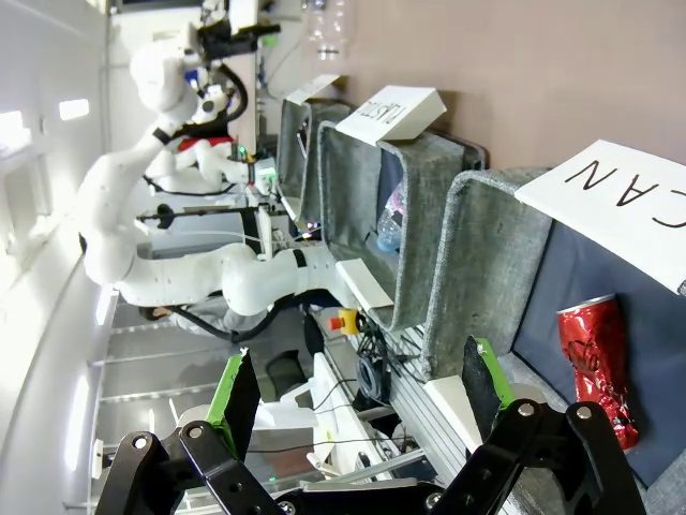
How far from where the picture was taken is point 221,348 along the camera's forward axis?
3994 mm

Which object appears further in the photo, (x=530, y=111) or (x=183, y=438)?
(x=530, y=111)

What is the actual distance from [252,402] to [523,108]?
34.8 centimetres

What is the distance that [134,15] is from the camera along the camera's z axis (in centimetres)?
429.3

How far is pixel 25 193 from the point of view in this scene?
7.242ft

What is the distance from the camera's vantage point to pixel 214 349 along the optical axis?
3957mm

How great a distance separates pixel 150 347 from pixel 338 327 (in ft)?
11.038

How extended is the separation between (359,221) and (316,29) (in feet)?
1.686

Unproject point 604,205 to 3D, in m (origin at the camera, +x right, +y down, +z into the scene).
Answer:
(0.150, -0.034, 0.188)

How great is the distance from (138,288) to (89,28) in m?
4.868

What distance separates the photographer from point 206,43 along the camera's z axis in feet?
2.285

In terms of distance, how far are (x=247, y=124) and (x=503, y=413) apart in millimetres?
2125

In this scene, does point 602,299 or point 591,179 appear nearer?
point 591,179

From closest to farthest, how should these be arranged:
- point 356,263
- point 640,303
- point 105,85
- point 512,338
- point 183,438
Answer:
point 183,438 < point 640,303 < point 512,338 < point 356,263 < point 105,85

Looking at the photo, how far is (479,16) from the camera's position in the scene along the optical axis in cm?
34.9

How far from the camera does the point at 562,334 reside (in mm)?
271

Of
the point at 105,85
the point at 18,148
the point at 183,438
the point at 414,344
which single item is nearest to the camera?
the point at 183,438

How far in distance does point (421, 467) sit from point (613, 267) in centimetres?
88.1

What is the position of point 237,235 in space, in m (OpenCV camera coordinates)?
(-0.659, -0.183, 2.372)

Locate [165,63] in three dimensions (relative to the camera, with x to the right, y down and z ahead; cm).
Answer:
(-36.9, -41.7, 68.0)

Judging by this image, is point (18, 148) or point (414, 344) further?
point (18, 148)

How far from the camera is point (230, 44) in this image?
0.712 m

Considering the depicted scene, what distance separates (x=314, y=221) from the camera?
720 mm
